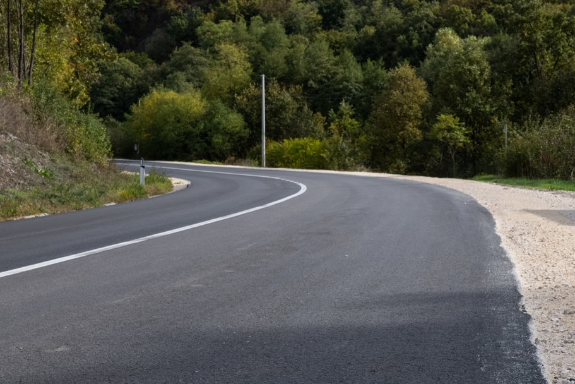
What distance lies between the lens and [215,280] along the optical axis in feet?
25.1

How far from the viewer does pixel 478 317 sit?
5.85 metres

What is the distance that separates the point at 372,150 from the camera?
56.3 m

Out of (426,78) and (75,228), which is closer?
(75,228)

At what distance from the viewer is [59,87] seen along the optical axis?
31073mm

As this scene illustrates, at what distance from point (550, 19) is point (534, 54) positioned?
8.35 feet

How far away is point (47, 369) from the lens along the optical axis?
4.77 meters

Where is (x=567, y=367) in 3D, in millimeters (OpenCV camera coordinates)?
(1706, 1075, 4460)

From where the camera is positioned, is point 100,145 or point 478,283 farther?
point 100,145

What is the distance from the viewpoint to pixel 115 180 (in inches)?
959

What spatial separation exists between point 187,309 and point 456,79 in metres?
47.9

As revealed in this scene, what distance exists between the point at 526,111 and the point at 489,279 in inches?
1781

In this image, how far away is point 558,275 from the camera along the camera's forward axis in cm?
777

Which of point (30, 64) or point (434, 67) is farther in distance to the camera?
point (434, 67)

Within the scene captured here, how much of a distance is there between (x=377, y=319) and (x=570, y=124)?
92.7ft

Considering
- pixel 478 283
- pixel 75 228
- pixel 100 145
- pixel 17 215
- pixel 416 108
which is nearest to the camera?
pixel 478 283

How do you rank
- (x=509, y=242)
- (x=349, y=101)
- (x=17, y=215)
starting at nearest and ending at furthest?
(x=509, y=242) → (x=17, y=215) → (x=349, y=101)

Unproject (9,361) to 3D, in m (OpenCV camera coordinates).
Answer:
(-1.64, 1.01, 4.95)

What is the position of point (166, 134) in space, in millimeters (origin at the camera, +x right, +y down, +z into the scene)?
(-10792, -5341, 71755)

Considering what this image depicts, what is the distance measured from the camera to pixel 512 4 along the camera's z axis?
175ft

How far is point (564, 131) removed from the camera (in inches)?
1233

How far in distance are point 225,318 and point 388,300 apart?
142 cm

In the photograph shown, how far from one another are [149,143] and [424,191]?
176 feet
